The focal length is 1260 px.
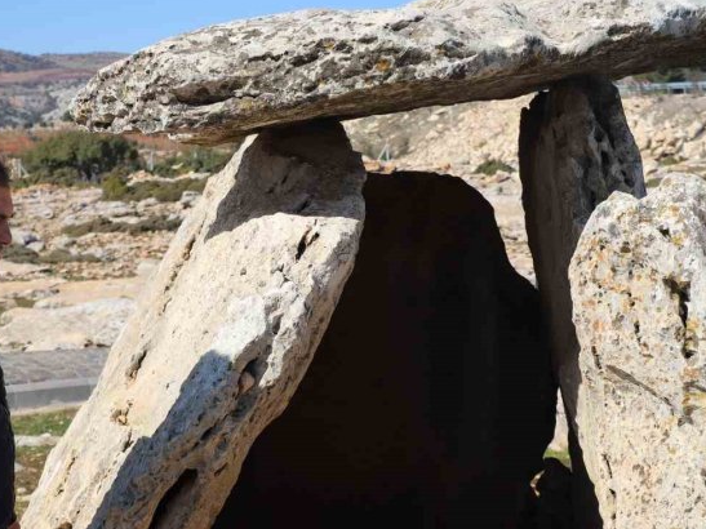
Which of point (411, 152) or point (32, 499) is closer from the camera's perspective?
point (32, 499)

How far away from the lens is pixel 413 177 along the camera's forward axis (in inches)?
331

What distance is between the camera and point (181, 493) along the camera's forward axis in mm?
5470

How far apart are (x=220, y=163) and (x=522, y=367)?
4305cm

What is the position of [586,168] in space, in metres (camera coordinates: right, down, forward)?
(1.20, -0.50, 6.57)

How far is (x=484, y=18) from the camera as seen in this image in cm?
588

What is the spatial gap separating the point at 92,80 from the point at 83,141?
48.3 m

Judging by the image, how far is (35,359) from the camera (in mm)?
13489

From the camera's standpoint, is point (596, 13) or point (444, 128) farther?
point (444, 128)

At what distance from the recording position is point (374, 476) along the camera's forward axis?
8.27 m

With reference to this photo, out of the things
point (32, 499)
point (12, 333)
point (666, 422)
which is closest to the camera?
point (666, 422)

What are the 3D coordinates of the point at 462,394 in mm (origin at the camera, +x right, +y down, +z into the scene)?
(707, 838, 8174)

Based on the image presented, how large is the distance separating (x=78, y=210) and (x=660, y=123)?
871 inches

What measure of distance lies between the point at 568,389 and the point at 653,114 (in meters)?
43.6

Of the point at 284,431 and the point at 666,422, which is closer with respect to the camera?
the point at 666,422

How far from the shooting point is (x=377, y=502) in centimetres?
829

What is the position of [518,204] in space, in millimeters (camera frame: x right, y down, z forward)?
(3814, -1387, 29359)

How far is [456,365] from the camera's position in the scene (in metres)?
8.24

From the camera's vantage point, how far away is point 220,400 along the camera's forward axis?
530 centimetres

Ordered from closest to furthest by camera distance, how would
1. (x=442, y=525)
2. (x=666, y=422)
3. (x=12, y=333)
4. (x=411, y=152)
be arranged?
(x=666, y=422)
(x=442, y=525)
(x=12, y=333)
(x=411, y=152)

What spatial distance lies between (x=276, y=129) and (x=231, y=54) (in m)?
1.06

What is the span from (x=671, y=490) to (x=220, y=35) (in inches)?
108

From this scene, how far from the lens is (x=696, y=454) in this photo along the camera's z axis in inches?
199
